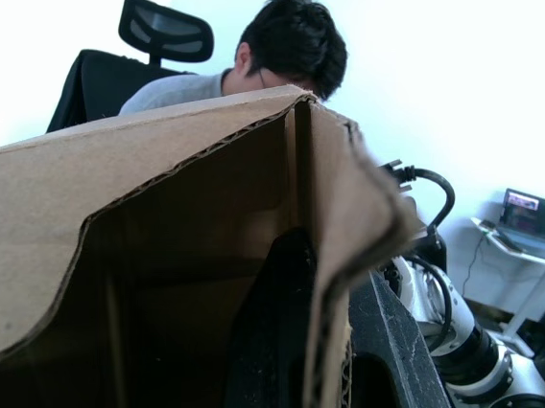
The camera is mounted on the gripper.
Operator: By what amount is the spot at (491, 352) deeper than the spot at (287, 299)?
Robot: That's about 26.4cm.
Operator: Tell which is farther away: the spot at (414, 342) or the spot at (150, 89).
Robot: It would be the spot at (150, 89).
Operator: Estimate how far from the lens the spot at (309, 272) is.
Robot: Around 7.1cm.
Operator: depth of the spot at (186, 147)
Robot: About 6.1cm from the camera.
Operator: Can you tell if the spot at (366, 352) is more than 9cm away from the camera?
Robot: No.
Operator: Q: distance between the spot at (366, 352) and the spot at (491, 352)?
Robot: About 34.0cm apart.
